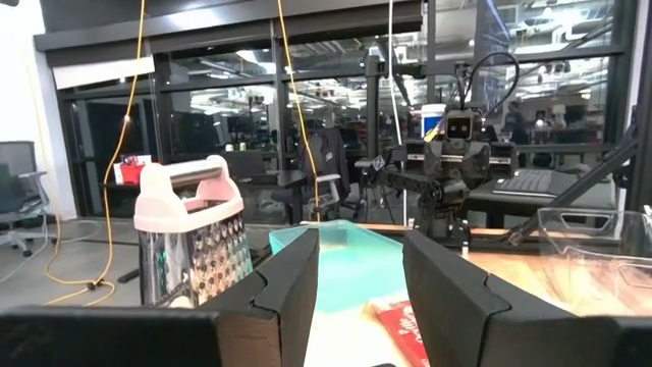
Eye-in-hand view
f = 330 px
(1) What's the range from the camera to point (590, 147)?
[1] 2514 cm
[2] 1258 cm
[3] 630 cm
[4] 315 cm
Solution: [4] 315 cm
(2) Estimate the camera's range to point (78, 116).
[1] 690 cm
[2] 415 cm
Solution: [2] 415 cm
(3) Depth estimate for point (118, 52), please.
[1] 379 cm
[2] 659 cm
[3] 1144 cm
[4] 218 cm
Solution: [1] 379 cm
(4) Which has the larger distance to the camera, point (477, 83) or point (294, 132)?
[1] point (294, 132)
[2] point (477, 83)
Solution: [1] point (294, 132)
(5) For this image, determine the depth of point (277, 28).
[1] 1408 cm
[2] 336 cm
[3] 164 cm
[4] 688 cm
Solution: [2] 336 cm
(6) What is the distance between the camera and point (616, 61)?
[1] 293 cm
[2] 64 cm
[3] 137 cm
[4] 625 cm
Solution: [1] 293 cm
